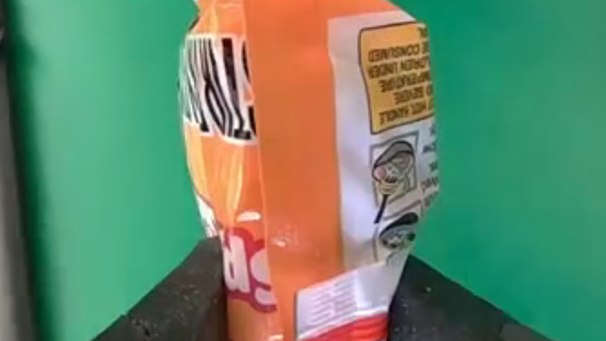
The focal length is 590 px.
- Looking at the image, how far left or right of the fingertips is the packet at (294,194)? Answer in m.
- Should be 0.003 m to the left.
